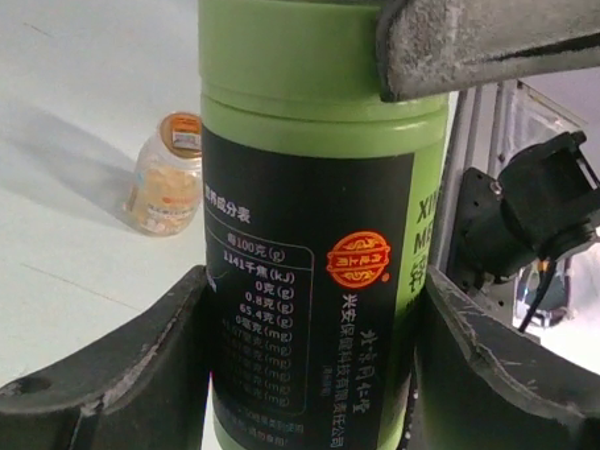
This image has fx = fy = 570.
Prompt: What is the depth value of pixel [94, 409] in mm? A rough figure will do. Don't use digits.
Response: sixty-seven millimetres

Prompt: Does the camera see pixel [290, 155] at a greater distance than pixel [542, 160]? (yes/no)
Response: no

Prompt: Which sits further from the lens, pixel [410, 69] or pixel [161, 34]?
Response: pixel [161, 34]

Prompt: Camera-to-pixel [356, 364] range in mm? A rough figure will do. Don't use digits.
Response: one hundred fourteen millimetres

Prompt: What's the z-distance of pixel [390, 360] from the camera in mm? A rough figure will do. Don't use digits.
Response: one hundred nineteen millimetres

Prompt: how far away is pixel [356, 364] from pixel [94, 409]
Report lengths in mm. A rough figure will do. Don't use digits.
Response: fifty-nine millimetres

